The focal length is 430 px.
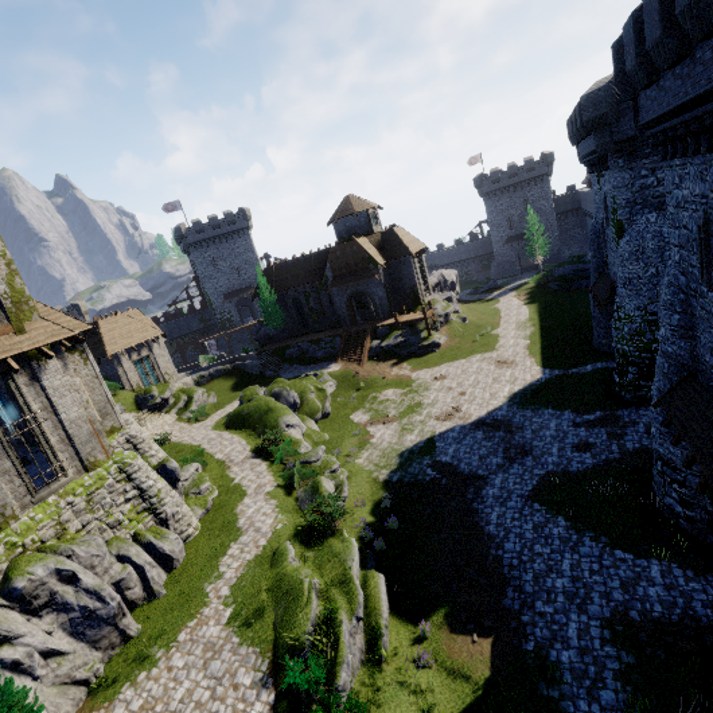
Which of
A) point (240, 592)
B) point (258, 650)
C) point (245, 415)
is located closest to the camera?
point (258, 650)

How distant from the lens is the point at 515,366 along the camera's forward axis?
3531 cm

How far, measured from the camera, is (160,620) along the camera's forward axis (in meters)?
15.7

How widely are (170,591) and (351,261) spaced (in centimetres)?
3678

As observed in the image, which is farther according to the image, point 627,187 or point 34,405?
point 627,187

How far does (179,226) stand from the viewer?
211 feet

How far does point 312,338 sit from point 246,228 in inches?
1151

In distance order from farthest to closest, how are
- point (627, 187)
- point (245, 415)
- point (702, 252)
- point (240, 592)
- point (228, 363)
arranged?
1. point (228, 363)
2. point (245, 415)
3. point (627, 187)
4. point (240, 592)
5. point (702, 252)

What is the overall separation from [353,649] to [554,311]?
140 feet

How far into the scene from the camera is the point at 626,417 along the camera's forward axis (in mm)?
24760

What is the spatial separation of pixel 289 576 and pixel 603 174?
2805 centimetres

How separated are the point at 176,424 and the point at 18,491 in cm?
2026

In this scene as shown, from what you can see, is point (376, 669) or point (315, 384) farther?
point (315, 384)

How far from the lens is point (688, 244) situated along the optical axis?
44.9ft

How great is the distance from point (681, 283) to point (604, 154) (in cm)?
1245

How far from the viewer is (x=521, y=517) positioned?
63.3ft

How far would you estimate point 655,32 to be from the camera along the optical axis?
1024 cm

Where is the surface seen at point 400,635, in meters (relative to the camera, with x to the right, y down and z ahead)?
(1.51, 9.84, 14.88)

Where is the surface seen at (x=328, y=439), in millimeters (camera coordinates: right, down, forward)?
(-2073, 6075, 31119)

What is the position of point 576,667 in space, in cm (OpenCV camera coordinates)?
(653, 931, 1278)

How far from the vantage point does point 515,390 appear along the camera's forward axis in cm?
3137

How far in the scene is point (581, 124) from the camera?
991 inches

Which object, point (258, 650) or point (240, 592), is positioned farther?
point (240, 592)
